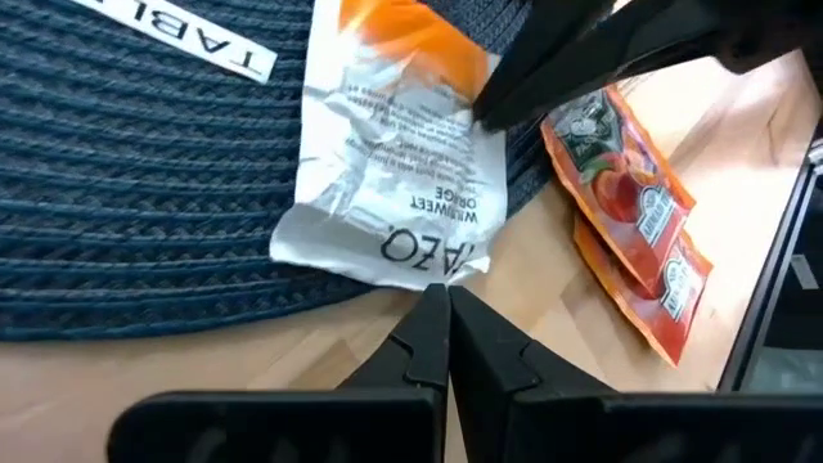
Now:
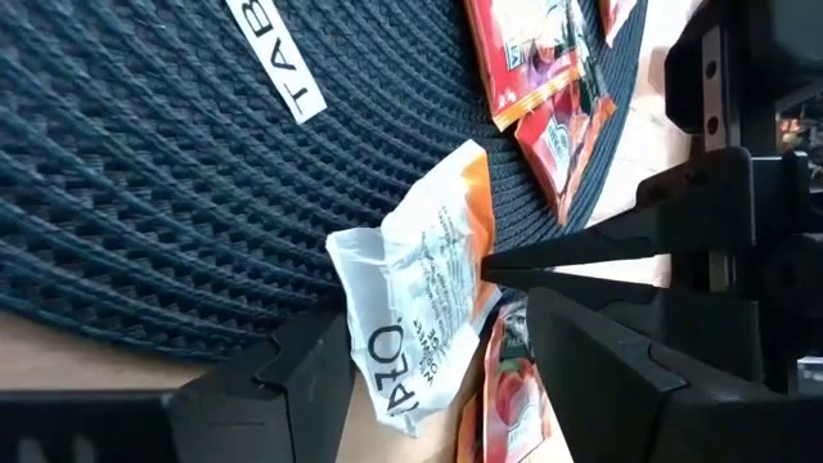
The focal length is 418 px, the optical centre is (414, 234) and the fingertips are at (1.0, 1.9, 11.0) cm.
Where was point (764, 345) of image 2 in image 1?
out of view
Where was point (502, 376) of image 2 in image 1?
[593, 183]
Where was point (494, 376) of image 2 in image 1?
[584, 188]
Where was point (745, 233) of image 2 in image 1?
out of view
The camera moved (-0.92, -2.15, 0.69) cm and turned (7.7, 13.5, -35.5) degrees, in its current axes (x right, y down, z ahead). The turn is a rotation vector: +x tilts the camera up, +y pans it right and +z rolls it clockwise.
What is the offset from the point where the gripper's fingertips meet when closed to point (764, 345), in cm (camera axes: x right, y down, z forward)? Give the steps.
Same point in image 1: out of view, so can't triangulate
Depth ≈ 12.1 cm
Right of the camera ≈ 10.3 cm
Down from the camera ≈ 3.2 cm
From the fingertips = (right, down, depth) − fingertips = (10.3, 3.2, 12.1) − (1.0, 1.9, 11.0) = (9.3, 1.3, 1.1) cm
Between the fingers? no
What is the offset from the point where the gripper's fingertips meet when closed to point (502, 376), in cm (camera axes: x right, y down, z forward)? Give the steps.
Same point in image 1: (593, 183)
Lens distortion: small
Without the rotation = (593, 183) rotated by (-7.7, -13.5, 35.5) degrees = (472, 316)
Parallax in y = 316 − 376 = -60 px
Pixels from centre = 316 − 234 = 82 px
Depth = (focal length × move down − pixels from centre × move ahead) ÷ parallax = (418 × (-2.15) − 82 × 0.69) ÷ (-60) = (-898.7 − 56.58) ÷ (-60) = -955.28 ÷ (-60) = 15.9 cm
Right of the camera = (x − centre x) × depth ÷ focal length = (502 − 414) × 15.9 ÷ 418 = 3.3 cm
Down from the camera = (y − centre y) × depth ÷ focal length = (376 − 234) × 15.9 ÷ 418 = 5.4 cm
From the fingertips = (right, down, depth) − fingertips = (3.3, 5.4, 15.9) − (1.0, 1.9, 11.0) = (2.3, 3.5, 4.9) cm
Between the fingers? no
